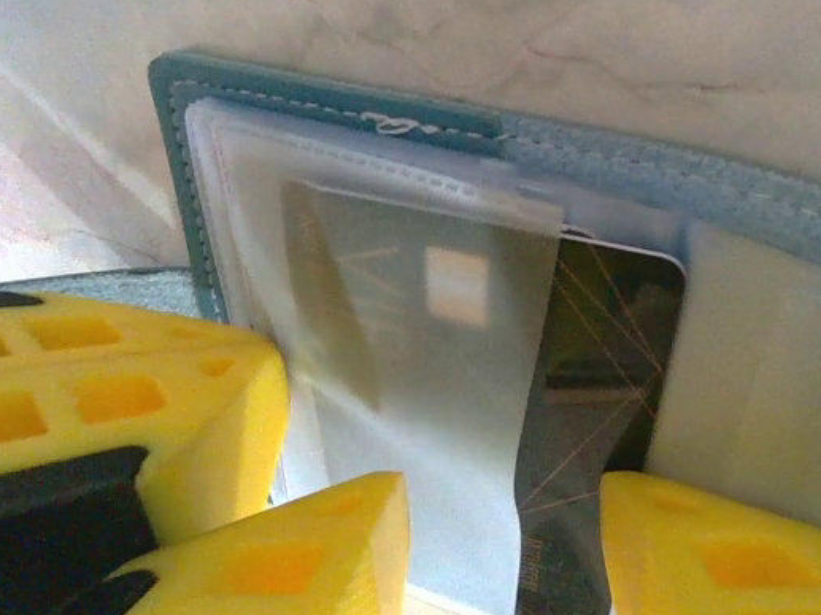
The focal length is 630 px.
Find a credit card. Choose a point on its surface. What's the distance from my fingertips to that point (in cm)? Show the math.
Where the fingertips would meet: pixel (505, 503), depth ≈ 9.3 cm
Credit card: pixel (607, 345), depth ≈ 7.8 cm
Ahead = object depth - fingertip depth = 7.8 - 9.3 = -1.5 cm
Right of the fingertips ≈ 1.2 cm
Down from the fingertips ≈ -2.5 cm
Distance = √(ahead² + right² + down²) = √((-1.5)² + 1.2² + (-2.5)²) = 3.2 cm
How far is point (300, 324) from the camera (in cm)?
10.0
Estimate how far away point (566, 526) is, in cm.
9.8
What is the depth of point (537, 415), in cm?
8.9
